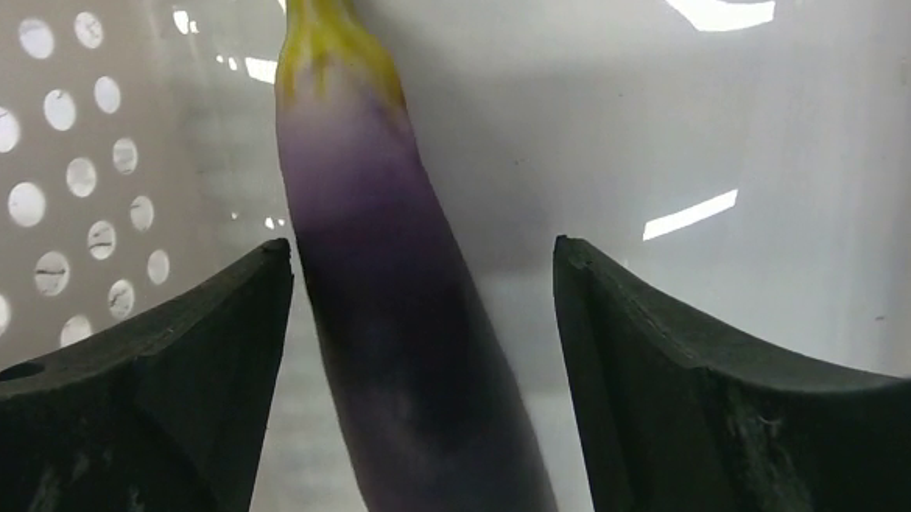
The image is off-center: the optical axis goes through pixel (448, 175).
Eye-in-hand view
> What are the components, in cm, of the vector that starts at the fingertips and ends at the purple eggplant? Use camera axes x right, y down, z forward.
(0.3, 3.2, -2.2)
